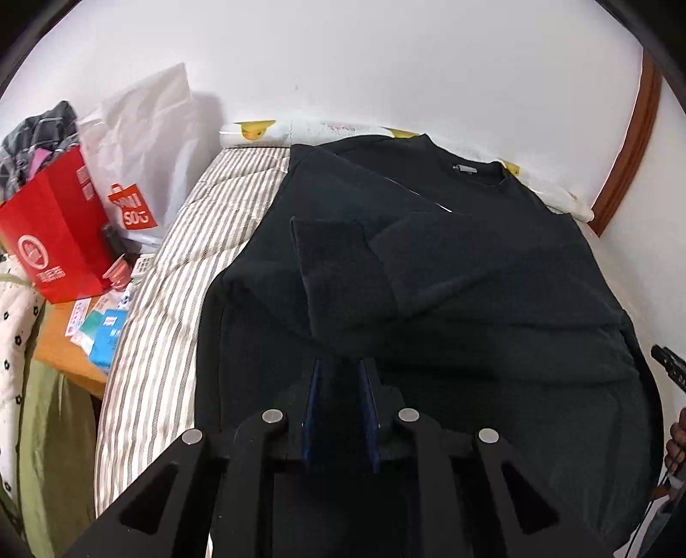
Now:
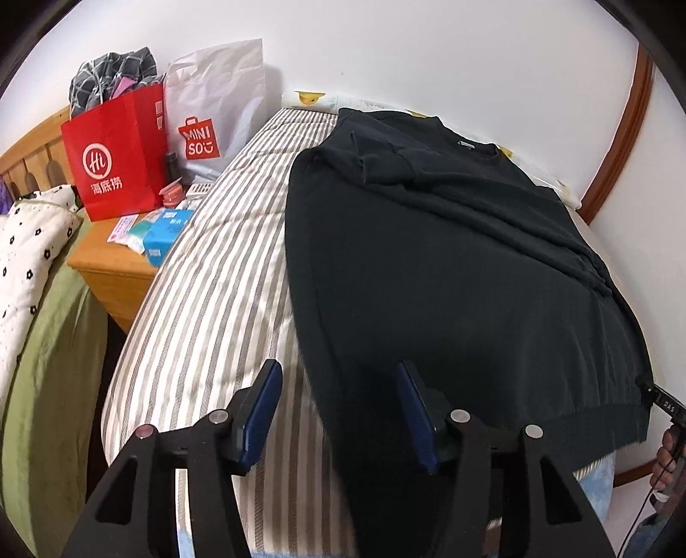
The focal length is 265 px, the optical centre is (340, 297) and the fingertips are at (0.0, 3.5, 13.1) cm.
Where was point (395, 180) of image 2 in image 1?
[366, 320]
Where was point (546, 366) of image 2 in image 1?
out of view
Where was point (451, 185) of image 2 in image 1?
[456, 301]
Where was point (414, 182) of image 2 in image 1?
[396, 317]
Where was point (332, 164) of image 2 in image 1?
[261, 301]
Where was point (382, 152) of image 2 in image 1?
[345, 251]
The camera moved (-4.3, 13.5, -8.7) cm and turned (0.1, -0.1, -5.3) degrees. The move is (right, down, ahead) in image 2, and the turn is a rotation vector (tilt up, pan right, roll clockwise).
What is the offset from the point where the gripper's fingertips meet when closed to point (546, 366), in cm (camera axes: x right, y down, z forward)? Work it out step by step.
Same point in image 1: out of view, so can't triangulate
Depth by eye ≈ 14.7 cm
Right of the camera ≈ 15.3 cm
Down from the camera ≈ 5.1 cm
From the fingertips = (right, down, depth) - fingertips = (15.3, 5.1, 14.7) - (0.0, 3.5, 13.1) = (15.3, 1.6, 1.6) cm
Between the fingers? no
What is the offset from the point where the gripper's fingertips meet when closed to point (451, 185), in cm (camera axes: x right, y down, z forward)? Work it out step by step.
Same point in image 1: (456, 301)
Lens distortion: too large to triangulate
Depth by eye ≈ 25.6 cm
Right of the camera ≈ 12.3 cm
Down from the camera ≈ -12.4 cm
From the fingertips = (right, down, depth) - fingertips = (12.3, -12.4, 25.6) - (0.0, 3.5, 13.1) = (12.3, -15.9, 12.5) cm
Between the fingers? no
